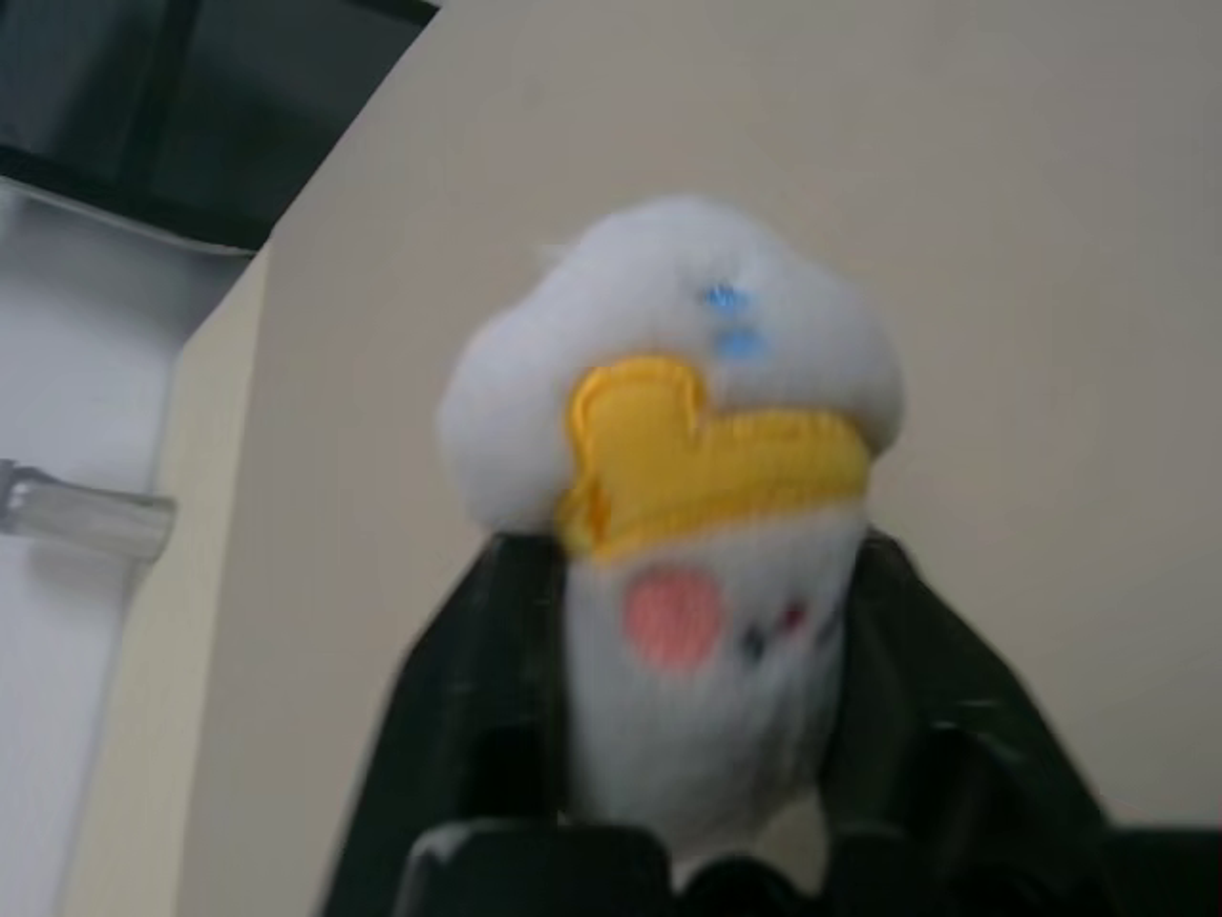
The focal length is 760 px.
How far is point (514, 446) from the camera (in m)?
0.076
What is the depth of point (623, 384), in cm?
7.3
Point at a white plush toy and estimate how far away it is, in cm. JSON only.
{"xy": [678, 480], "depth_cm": 6.9}
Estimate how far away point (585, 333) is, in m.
0.076
